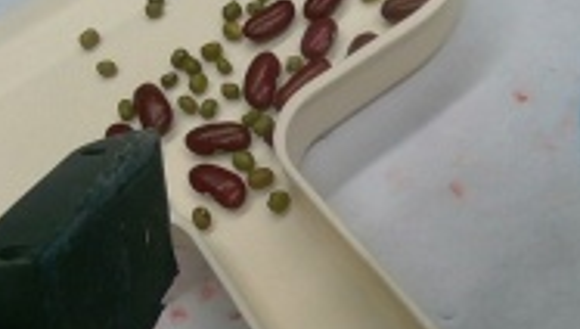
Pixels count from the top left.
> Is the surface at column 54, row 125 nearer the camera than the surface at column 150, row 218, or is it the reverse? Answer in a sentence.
Between the surface at column 150, row 218 and the surface at column 54, row 125, the nearer to the camera turns out to be the surface at column 150, row 218.
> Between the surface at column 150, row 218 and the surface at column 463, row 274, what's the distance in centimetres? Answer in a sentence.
As the crow flies, the surface at column 150, row 218 to the surface at column 463, row 274 is 7.0 centimeters.
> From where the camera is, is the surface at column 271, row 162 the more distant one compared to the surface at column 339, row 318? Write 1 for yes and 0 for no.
1
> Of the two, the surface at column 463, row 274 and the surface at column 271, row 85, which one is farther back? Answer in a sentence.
Between the surface at column 463, row 274 and the surface at column 271, row 85, the one lying at greater depth is the surface at column 271, row 85.
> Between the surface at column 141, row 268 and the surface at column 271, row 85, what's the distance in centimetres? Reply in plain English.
Straight-line distance, the surface at column 141, row 268 to the surface at column 271, row 85: 8.5 centimeters.
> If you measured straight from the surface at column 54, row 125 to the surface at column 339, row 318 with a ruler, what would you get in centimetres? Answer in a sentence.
The distance of the surface at column 54, row 125 from the surface at column 339, row 318 is about 9.6 centimeters.
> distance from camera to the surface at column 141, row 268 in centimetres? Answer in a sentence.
Relative to the camera, the surface at column 141, row 268 sits at a depth of 9.6 centimeters.
